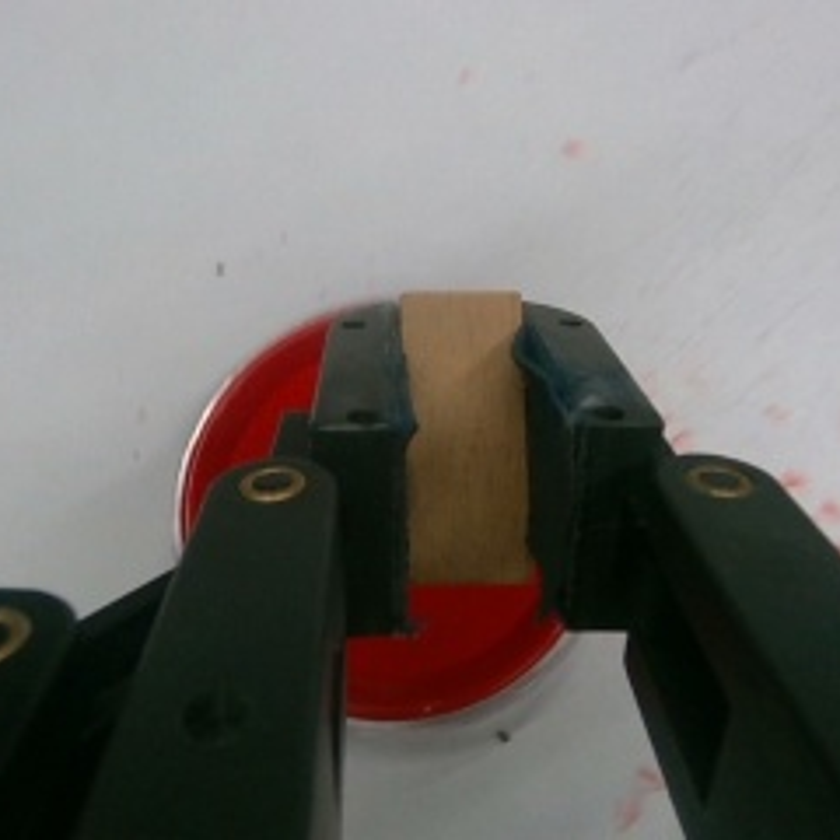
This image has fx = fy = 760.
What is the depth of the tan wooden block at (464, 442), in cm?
10.7
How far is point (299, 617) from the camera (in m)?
0.061
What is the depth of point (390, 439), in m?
0.082
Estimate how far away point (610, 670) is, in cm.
14.0
